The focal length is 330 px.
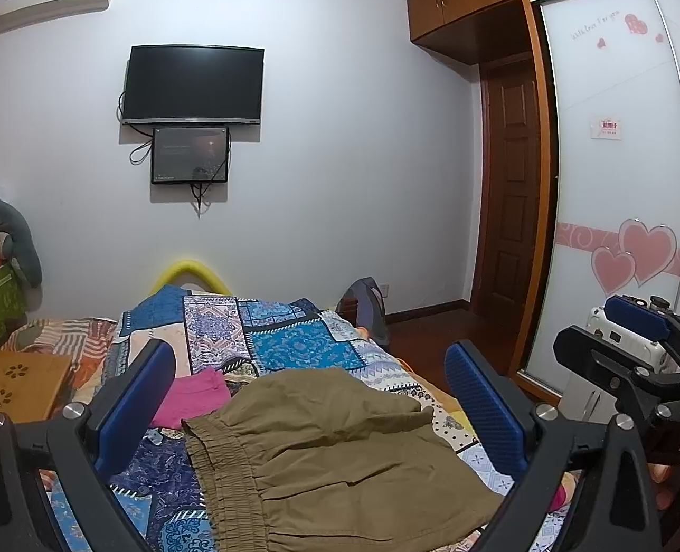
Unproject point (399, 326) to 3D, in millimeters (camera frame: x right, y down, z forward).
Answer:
(439, 369, 2327)

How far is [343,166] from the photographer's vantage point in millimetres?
1878

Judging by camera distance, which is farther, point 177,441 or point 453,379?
point 177,441

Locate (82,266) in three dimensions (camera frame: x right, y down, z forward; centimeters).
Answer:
(-134.9, -2.3, 131.9)

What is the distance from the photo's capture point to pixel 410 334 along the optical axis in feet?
7.248

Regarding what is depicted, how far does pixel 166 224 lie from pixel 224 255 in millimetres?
362

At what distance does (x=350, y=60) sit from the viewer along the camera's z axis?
170.7cm

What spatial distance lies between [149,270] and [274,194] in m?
0.813

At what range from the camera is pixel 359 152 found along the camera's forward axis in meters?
1.901

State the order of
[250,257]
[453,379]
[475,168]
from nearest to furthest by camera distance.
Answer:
1. [453,379]
2. [250,257]
3. [475,168]

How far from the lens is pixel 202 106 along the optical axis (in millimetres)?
1363

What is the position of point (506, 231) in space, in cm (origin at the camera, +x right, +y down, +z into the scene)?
(127.0, -31.3, 221.9)

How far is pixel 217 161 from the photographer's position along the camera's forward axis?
1.477 metres

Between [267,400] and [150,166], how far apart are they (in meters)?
1.438

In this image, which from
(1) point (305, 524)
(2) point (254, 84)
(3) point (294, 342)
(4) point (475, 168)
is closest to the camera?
(1) point (305, 524)

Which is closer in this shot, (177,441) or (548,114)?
(177,441)

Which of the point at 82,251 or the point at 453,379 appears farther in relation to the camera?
the point at 82,251

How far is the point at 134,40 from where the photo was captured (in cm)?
112.2

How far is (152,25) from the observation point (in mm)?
1137

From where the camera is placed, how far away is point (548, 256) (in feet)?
4.361

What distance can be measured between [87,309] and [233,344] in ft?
3.998

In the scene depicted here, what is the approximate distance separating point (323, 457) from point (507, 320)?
2267 mm

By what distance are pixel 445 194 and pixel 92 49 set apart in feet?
8.348
